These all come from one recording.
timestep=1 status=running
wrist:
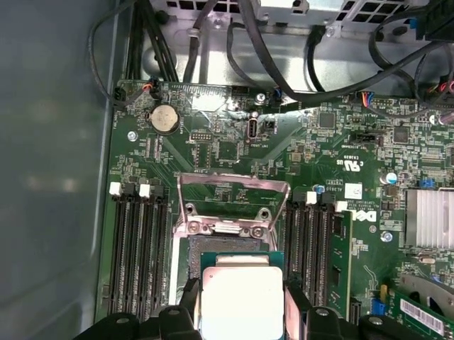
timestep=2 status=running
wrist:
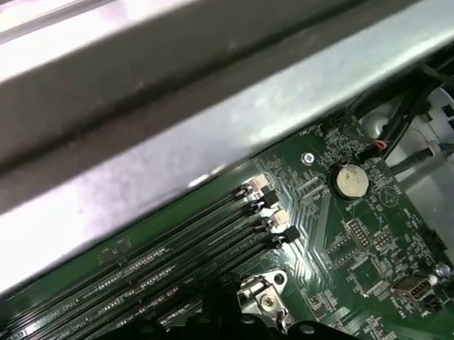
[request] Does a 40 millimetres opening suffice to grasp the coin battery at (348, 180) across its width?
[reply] Yes
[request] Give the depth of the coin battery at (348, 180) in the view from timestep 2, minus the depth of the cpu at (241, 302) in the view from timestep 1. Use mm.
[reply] 51 millimetres
